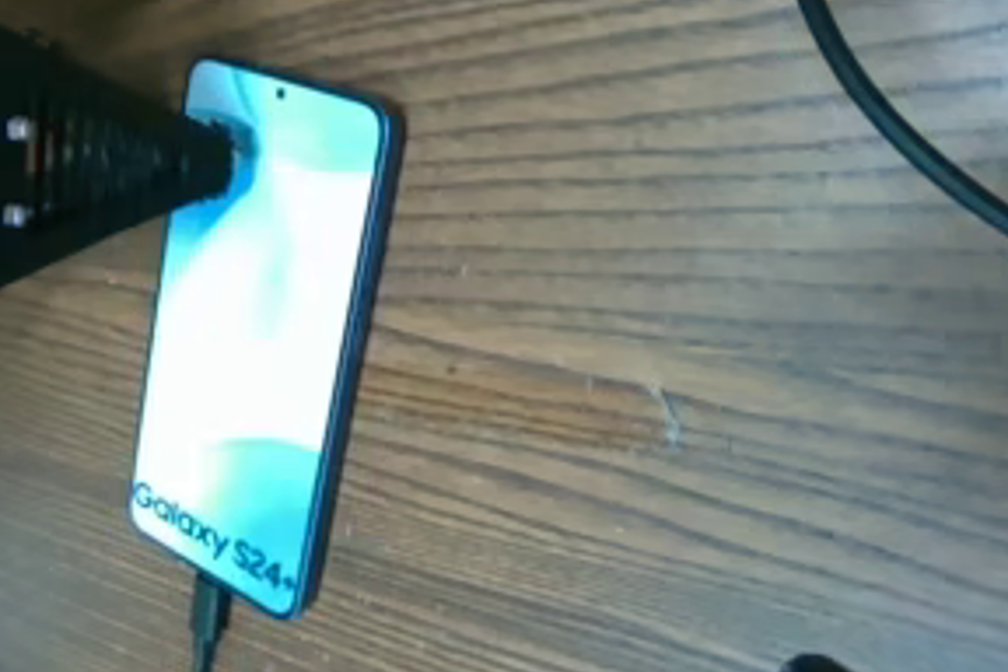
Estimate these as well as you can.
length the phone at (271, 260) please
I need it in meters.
approximately 0.155 m

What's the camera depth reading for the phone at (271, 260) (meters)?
approximately 0.332 m

